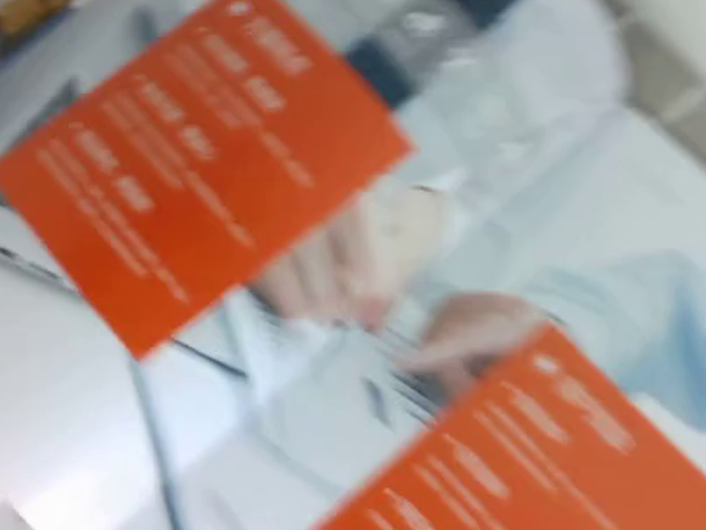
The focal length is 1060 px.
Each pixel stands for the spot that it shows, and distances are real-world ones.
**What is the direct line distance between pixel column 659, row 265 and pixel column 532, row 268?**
53mm

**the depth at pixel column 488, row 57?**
427mm

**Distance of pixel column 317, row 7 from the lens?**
438mm

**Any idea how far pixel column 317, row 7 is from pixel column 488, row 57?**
72mm

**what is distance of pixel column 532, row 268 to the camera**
448mm

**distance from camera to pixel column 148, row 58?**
439mm

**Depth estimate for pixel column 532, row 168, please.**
443mm

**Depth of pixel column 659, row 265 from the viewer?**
444mm

